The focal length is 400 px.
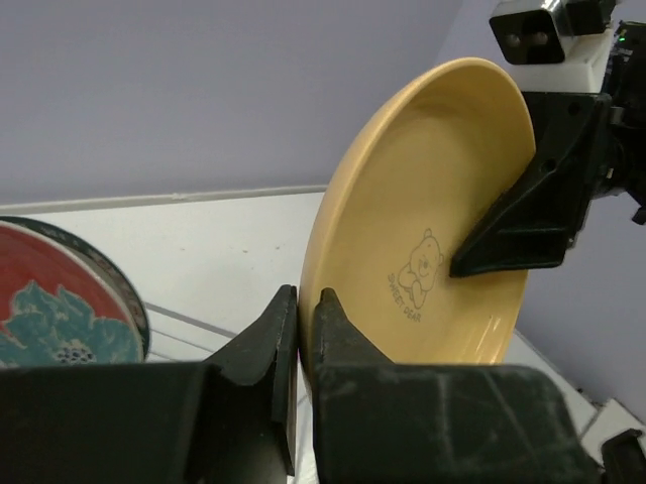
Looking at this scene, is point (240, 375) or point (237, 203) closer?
point (240, 375)

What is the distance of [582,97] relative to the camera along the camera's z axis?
8.49 inches

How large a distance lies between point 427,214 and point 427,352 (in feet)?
0.261

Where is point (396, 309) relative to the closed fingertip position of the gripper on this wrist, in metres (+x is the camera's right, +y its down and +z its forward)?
(0.041, 0.014, 0.048)

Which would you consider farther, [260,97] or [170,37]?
[260,97]

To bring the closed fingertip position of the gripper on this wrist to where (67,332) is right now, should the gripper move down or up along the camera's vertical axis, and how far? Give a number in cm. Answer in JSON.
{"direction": "down", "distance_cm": 5.7}

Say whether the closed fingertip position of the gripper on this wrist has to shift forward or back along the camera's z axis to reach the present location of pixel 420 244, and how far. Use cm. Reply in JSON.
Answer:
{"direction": "forward", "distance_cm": 5.5}

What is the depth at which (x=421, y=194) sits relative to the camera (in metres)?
0.196

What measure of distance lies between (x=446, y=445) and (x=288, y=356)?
64 mm

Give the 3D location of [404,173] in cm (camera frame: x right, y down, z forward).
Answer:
(3.6, -3.4, 18.1)

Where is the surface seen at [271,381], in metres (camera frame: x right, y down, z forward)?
(-0.010, 0.024, 0.069)

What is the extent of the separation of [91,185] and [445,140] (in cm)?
64.1

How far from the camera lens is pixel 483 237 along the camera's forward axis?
0.223 metres

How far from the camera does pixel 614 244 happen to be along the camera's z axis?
2.316 ft

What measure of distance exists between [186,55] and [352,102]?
0.383m

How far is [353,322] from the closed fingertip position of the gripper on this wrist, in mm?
34

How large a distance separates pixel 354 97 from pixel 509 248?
0.707 m

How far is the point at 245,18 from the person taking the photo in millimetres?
603

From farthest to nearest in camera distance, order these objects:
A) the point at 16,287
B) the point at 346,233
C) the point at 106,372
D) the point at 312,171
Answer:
the point at 312,171 → the point at 16,287 → the point at 346,233 → the point at 106,372

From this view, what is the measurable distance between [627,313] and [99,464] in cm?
88.9

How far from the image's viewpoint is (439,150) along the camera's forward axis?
194 millimetres

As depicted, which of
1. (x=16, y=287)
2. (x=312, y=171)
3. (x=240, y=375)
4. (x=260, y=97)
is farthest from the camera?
(x=312, y=171)

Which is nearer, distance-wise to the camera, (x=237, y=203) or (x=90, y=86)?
(x=90, y=86)

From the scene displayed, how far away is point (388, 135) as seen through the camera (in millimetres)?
161

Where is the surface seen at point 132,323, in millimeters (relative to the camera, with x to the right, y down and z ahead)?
(-157, 61, 319)

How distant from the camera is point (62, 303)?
0.329m

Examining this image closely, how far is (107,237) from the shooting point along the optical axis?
0.603 meters
